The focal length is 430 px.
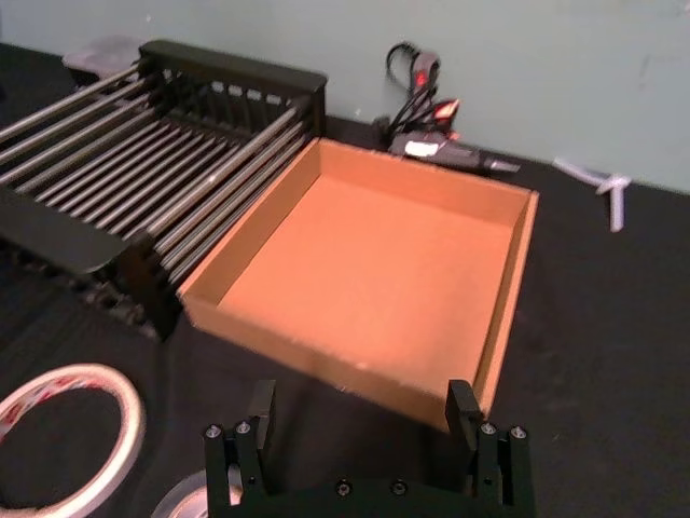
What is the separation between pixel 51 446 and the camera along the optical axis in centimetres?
24.6

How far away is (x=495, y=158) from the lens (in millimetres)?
440

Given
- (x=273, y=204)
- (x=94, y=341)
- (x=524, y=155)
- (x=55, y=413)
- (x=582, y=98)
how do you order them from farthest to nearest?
(x=524, y=155), (x=582, y=98), (x=273, y=204), (x=94, y=341), (x=55, y=413)

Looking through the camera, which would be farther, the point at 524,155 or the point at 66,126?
the point at 524,155

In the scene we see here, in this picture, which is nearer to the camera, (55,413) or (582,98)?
(55,413)

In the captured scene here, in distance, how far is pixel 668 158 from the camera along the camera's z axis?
1.245 feet

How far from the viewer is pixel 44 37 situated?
646mm

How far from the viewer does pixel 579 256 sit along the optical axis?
0.345 metres

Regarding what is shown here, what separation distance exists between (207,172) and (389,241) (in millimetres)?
188

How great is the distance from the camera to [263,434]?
155 millimetres

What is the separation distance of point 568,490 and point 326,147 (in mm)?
319

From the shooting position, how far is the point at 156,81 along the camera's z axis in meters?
0.450

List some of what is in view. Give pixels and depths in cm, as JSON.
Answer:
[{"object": "white tape", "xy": [67, 439], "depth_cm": 24.8}, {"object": "silver tape", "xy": [197, 500], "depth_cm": 21.9}]

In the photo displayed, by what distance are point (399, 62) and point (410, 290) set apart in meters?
0.248

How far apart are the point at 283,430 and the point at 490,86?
1.167 ft

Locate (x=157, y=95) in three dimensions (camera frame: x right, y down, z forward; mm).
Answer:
(-206, -184, 457)

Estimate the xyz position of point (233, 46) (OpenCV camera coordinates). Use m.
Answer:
(-0.137, -0.261, 0.505)

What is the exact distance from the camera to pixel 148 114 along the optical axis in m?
0.457
